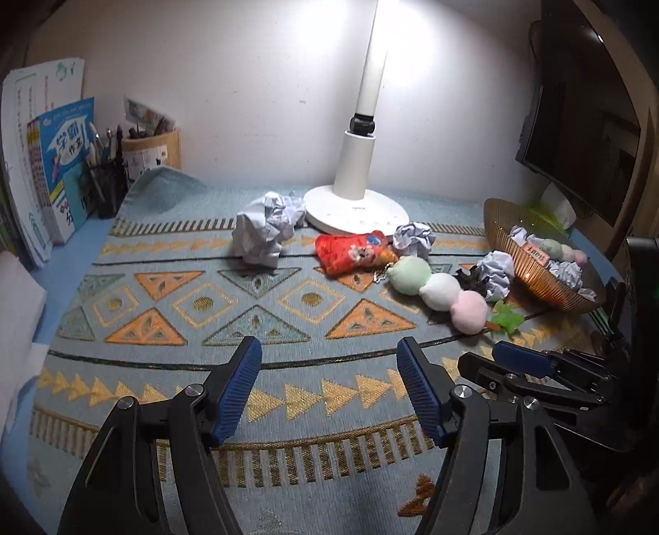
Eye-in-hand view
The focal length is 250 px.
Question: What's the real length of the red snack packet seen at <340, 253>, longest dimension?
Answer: 0.078 metres

